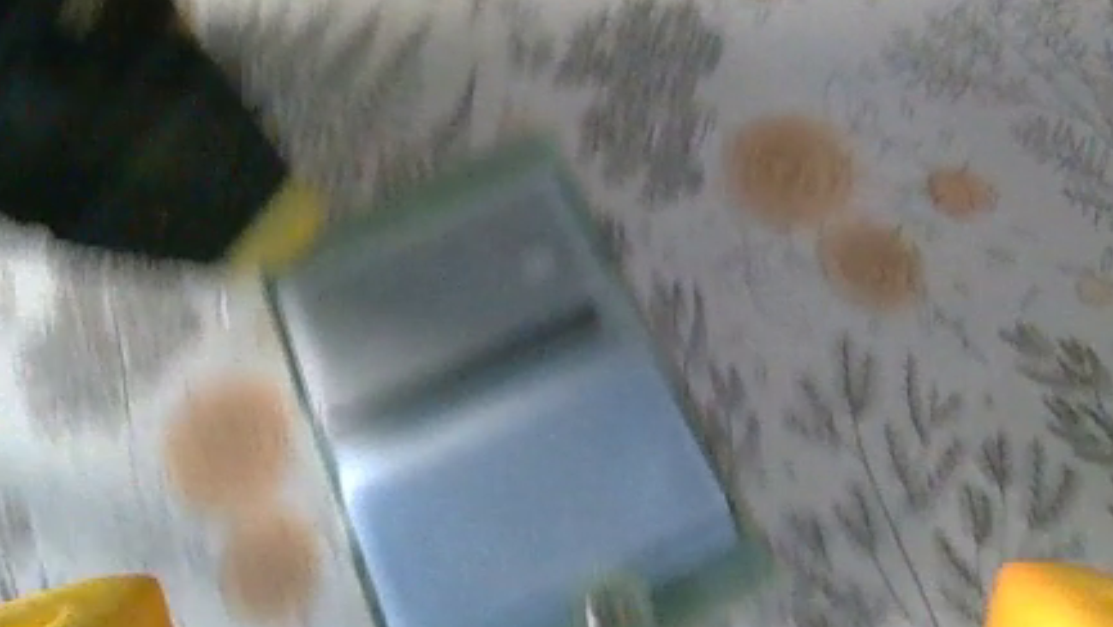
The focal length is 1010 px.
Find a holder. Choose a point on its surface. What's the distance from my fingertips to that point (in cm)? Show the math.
Where the fingertips would meet: at (580, 620), depth ≈ 9.3 cm
Holder: at (510, 445), depth ≈ 28.4 cm
Ahead = object depth − fingertip depth = 28.4 − 9.3 = 19.1 cm
Right of the fingertips ≈ -1.7 cm
Down from the fingertips ≈ 2.3 cm
Total distance = √(ahead² + right² + down²) = √(19.1² + (-1.7)² + 2.3²) = 19.3 cm
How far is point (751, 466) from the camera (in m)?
0.28
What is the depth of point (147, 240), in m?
0.24
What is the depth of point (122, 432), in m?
0.31
